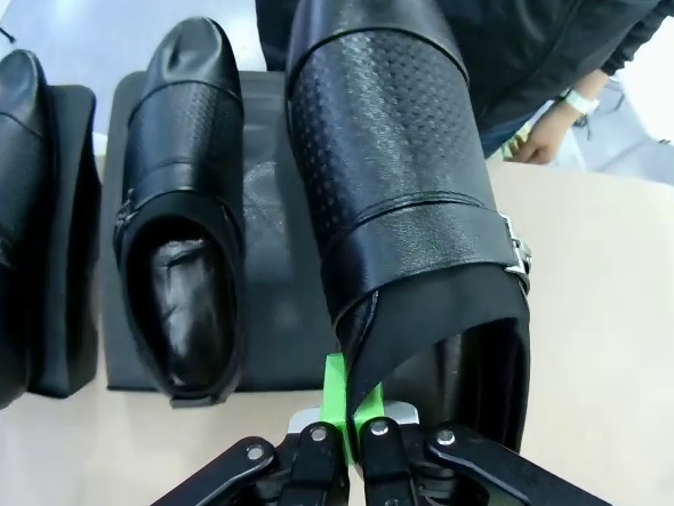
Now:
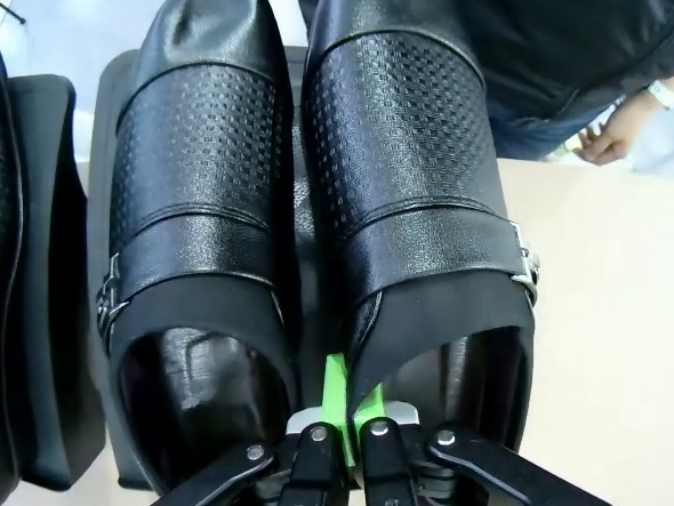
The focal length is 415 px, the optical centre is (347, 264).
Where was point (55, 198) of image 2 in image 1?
[79, 170]
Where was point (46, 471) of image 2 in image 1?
[48, 384]
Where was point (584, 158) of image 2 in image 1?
[518, 162]
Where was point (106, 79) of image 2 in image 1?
[120, 91]
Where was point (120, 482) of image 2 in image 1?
[108, 388]
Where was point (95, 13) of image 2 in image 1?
[81, 35]
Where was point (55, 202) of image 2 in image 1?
[79, 173]
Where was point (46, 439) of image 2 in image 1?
[53, 355]
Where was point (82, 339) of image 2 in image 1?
[87, 282]
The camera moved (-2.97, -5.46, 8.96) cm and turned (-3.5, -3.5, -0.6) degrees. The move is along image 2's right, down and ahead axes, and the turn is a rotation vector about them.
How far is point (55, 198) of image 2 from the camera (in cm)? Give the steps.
Same point in image 1: (79, 170)
Lens distortion: too large to triangulate
Depth by eye ≈ 18.3 cm
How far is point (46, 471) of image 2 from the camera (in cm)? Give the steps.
Same point in image 1: (48, 384)
Lens distortion: too large to triangulate
Depth by eye ≈ 19.0 cm
